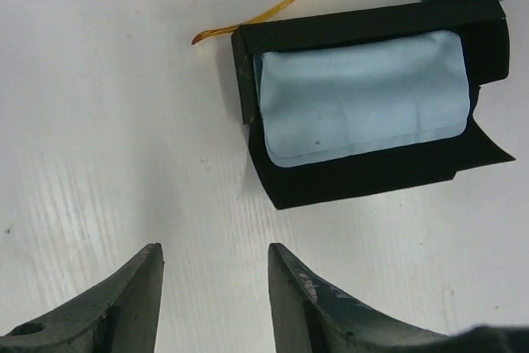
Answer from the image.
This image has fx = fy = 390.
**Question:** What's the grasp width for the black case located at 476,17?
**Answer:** 10.3 cm

